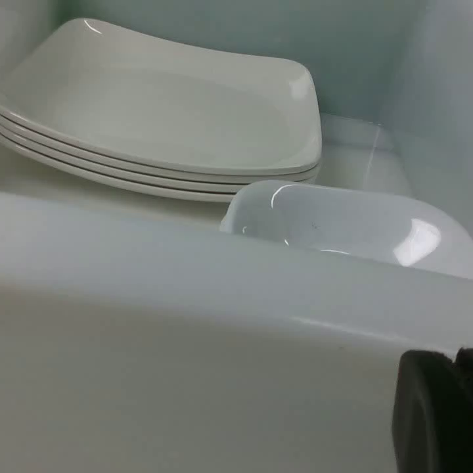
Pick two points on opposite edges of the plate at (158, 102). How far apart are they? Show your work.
Actual span ≈ 23.3 cm
Edges: (14, 70), (321, 134)
Span in pixels = sqrt((321 - 14)^2 + (134 - 70)^2) = 314 px
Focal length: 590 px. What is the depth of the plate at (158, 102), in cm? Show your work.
Depth = focal length * actual span / span in pixels = 590 * 23.3 / 314 = 43.8 cm
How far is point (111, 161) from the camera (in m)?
0.39
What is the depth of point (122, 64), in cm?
50.8
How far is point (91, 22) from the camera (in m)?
0.53
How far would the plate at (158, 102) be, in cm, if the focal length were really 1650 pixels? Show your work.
Depth = focal length * actual span / span in pixels = 1650 * 23.3 / 314 = 122.4 cm
